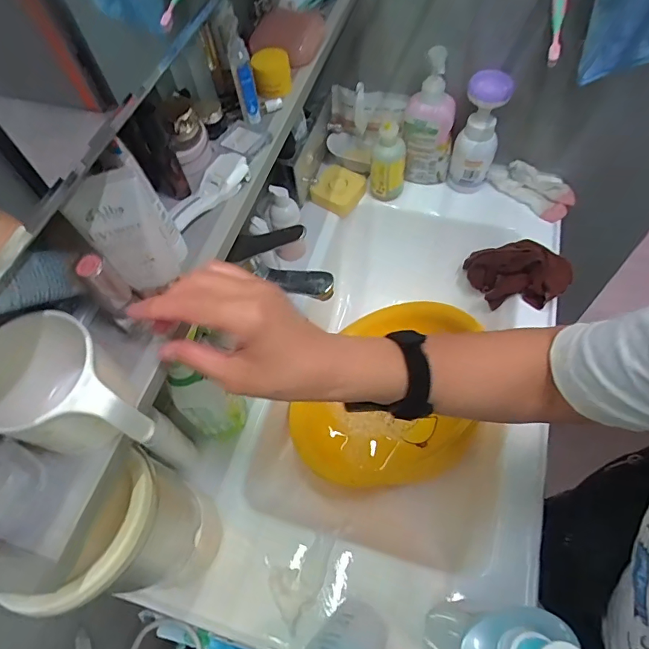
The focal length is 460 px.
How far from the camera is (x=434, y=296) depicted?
0.852 meters

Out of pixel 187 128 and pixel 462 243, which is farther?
pixel 462 243

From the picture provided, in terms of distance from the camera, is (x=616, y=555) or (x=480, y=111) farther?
(x=480, y=111)

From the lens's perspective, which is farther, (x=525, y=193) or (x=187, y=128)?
(x=525, y=193)

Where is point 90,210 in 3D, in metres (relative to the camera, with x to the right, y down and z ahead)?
(-0.145, -0.071, 0.282)

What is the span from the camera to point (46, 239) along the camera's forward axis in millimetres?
326

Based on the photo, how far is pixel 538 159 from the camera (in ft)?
2.682

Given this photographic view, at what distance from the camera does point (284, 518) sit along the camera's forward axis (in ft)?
1.916

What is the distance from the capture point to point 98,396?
25.7cm

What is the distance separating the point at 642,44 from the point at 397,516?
669 millimetres

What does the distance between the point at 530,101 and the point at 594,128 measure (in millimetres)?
148

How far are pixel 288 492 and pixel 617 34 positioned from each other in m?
0.715

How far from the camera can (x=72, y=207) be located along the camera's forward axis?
10.97 inches

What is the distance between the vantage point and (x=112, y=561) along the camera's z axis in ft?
1.085

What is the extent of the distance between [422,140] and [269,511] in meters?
0.631

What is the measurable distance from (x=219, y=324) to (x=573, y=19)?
593 mm

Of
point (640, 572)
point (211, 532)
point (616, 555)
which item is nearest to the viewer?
point (640, 572)

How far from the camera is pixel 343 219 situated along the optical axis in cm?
82.7

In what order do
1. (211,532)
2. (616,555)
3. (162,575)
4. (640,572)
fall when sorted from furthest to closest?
(211,532) → (162,575) → (616,555) → (640,572)

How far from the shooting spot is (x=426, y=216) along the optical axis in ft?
2.706

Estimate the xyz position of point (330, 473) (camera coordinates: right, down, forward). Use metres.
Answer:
(0.010, 0.227, 0.696)

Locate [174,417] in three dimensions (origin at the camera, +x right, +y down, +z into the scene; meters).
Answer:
(-0.178, 0.110, 0.538)

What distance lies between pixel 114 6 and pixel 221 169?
498 millimetres
